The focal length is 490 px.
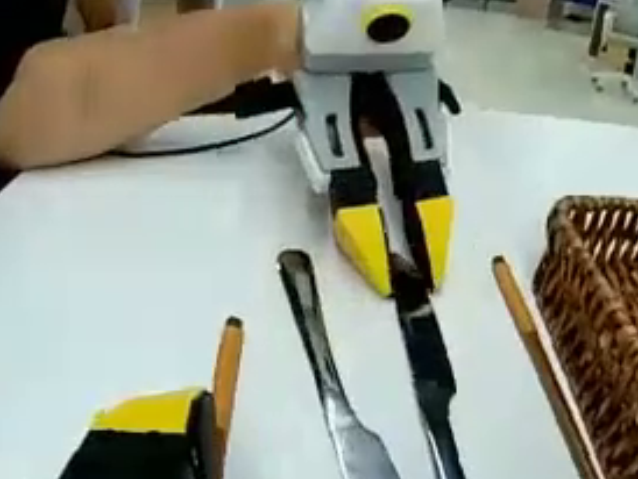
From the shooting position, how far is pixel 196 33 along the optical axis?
1.045ft

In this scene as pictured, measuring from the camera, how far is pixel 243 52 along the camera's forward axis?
32.2 cm

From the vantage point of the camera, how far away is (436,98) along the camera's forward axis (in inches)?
10.65

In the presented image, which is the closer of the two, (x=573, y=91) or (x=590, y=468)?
(x=590, y=468)

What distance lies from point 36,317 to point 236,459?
0.430 feet

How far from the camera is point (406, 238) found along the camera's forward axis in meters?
0.27

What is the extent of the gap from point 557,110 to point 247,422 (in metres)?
3.15

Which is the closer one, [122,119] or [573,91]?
[122,119]

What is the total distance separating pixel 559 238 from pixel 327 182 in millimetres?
123

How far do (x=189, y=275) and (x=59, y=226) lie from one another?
10.7 cm

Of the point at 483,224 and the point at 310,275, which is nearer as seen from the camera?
the point at 310,275

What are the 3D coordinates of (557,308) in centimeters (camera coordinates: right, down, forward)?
(11.3, 3.6, 21.5)

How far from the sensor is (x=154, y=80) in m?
0.33

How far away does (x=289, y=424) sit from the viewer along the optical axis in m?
0.19

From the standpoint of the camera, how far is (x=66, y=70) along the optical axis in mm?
317

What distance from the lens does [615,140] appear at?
44.6 cm

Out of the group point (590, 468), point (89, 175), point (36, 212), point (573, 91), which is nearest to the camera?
point (590, 468)

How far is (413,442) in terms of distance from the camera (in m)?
0.18

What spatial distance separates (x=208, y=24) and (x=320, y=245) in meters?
0.17

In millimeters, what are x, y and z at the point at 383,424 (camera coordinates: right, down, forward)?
(23, 77, 191)

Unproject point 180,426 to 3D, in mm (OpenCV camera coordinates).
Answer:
(-31, 40, 98)

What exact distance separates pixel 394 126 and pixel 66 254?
212mm

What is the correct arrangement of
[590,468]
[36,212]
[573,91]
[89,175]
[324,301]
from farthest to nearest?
1. [573,91]
2. [89,175]
3. [36,212]
4. [324,301]
5. [590,468]
